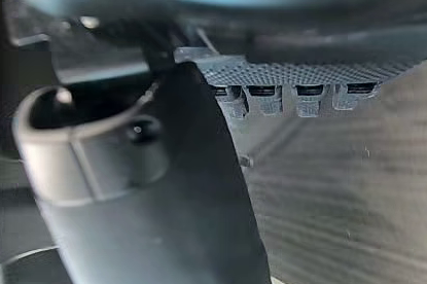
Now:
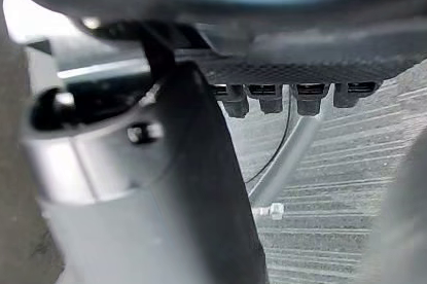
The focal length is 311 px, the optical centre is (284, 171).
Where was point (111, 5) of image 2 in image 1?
on the gripper
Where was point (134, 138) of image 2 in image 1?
on the gripper
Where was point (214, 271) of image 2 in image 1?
on the gripper
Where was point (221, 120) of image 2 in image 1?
on the gripper
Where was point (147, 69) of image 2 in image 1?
on the gripper
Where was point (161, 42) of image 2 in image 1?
on the gripper
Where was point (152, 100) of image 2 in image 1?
on the gripper
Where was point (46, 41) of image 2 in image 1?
on the gripper
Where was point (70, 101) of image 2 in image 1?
on the gripper
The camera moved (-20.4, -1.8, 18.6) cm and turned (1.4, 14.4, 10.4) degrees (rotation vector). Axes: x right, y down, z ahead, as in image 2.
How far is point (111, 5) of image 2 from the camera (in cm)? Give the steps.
Match in image 1: it moves with the camera, so can't triangulate
Depth ~ 4.9 cm
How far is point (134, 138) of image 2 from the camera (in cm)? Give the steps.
Match in image 1: it moves with the camera, so can't triangulate
Depth ~ 5.0 cm
